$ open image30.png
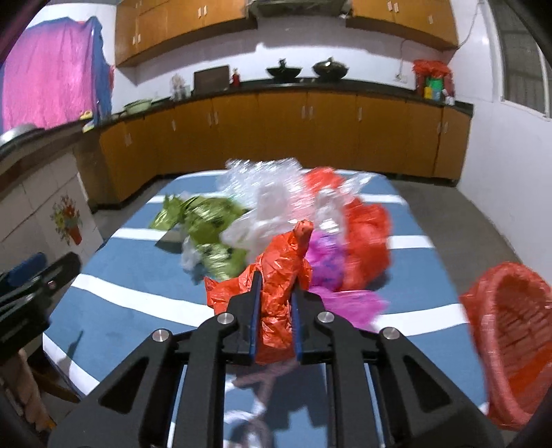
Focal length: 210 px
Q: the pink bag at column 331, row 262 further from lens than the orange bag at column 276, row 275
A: yes
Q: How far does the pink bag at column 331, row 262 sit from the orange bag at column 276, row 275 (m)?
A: Estimated: 0.100 metres.
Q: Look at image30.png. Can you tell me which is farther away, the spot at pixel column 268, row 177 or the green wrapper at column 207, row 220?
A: Farther: the spot at pixel column 268, row 177
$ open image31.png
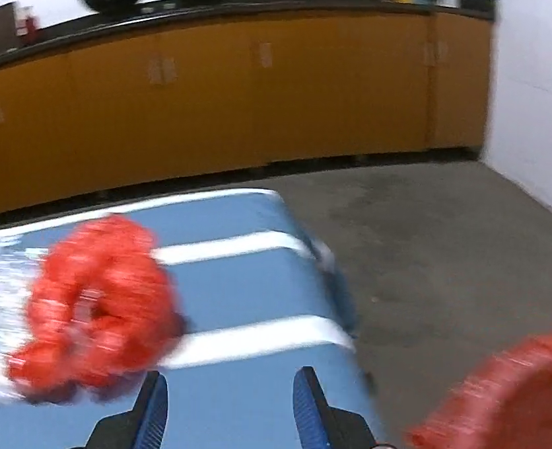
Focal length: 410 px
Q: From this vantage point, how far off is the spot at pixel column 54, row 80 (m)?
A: 1.376 metres from the camera.
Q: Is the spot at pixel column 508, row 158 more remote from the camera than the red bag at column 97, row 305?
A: yes
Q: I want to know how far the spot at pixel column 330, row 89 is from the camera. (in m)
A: The camera is 1.636 metres from the spot at pixel column 330, row 89.
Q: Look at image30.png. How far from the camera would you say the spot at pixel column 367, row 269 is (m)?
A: The spot at pixel column 367, row 269 sits about 0.196 metres away.
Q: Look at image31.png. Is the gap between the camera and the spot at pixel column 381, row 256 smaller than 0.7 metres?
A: no
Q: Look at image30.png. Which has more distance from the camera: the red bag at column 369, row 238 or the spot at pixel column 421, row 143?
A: It would be the spot at pixel column 421, row 143.
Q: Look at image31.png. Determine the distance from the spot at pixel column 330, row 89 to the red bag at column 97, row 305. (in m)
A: Best guess: 1.554 metres.
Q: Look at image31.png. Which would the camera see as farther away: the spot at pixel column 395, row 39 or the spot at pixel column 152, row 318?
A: That would be the spot at pixel column 395, row 39.
